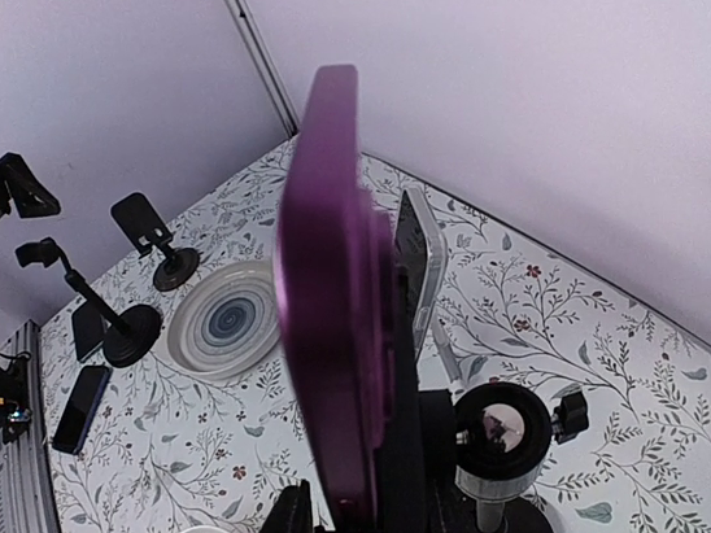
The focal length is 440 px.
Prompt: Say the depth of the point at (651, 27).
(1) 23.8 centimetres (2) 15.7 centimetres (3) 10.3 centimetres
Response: 1

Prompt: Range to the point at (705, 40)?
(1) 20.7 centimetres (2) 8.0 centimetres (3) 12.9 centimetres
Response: 1

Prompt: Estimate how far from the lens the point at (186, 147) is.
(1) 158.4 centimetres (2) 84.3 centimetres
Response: 2

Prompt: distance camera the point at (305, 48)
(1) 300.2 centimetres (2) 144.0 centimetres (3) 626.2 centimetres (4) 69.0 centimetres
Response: 4

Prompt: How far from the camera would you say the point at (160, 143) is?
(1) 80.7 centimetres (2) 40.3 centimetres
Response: 1

